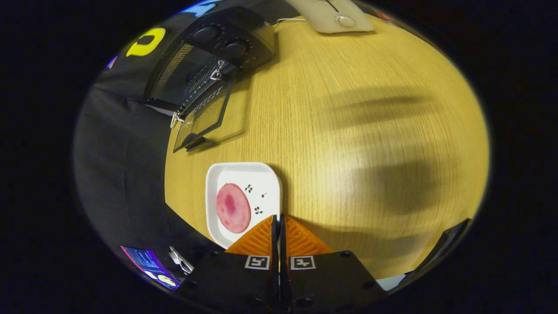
The food seen at x=233, y=208 — depth, in centimetres? Round it. Don't use digits. nineteen centimetres
Give me the range from the camera to the plate seen at x=266, y=179. Give it in centimetres. Round it. Don't use digits. seventeen centimetres
Estimate the camera's range to the spot at pixel x=292, y=88. Give it in centimetres. Round it. Don't use digits. eighteen centimetres
Now determine: the spot at pixel x=231, y=121 or the table seen at x=348, y=131, which is farther from the camera? the spot at pixel x=231, y=121
Is it more than 50 centimetres from the camera to the spot at pixel x=246, y=172? Write 1 for yes and 0 for no. 0
Along the viewing direction, how far away is the spot at pixel x=216, y=180, in centimetres? Round it. Don't use digits. twenty-two centimetres
From where this photo was taken, how far away is the spot at pixel x=338, y=71, in centimetres? Round it. Don't use digits. fourteen centimetres
At what distance from the camera does the spot at pixel x=348, y=101 appear, in centimetres? Round it. Don't use digits. thirteen centimetres
